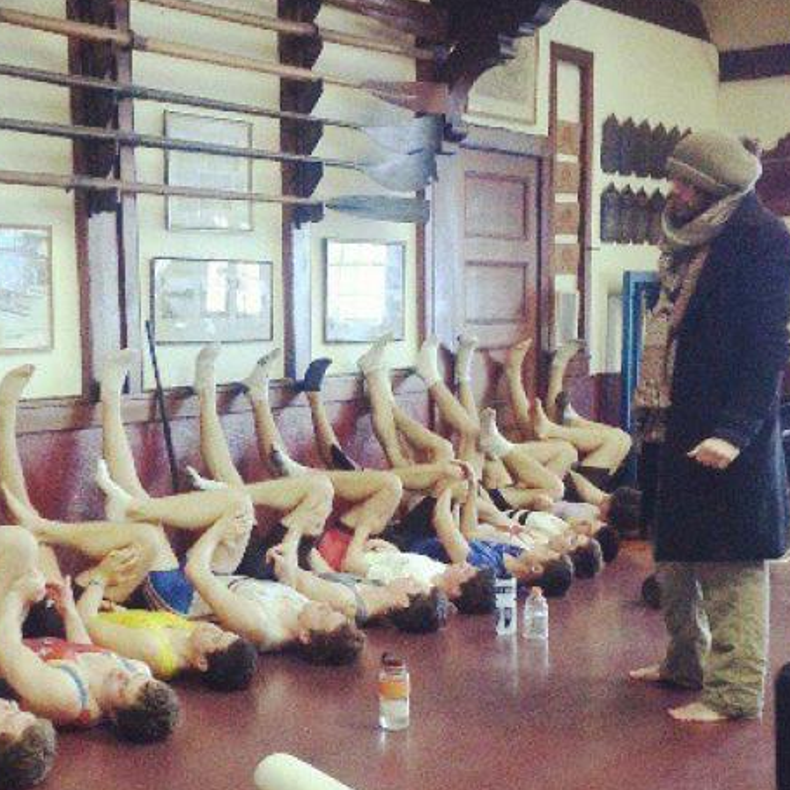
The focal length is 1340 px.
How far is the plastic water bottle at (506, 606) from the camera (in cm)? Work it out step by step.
Endpoints: (505, 577), (507, 637)
Physical span: about 24.7 cm
Span in pixels = sqrt((507 - 505)^2 + (637 - 577)^2) = 60 px
Distance = focal length * physical span / span in pixels = 1340 * 24.7 / 60 = 551.6 cm
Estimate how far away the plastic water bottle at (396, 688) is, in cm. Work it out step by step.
Endpoints: (393, 655), (393, 732)
Physical span: about 23.9 cm
Span in pixels = 732 - 655 = 77 px
Distance = focal length * physical span / span in pixels = 1340 * 23.9 / 77 = 415.9 cm
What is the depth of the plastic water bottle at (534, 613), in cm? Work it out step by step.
Endpoints: (536, 586), (535, 640)
Physical span: about 21.3 cm
Span in pixels = sqrt((536 - 535)^2 + (640 - 586)^2) = 54 px
Distance = focal length * physical span / span in pixels = 1340 * 21.3 / 54 = 528.6 cm
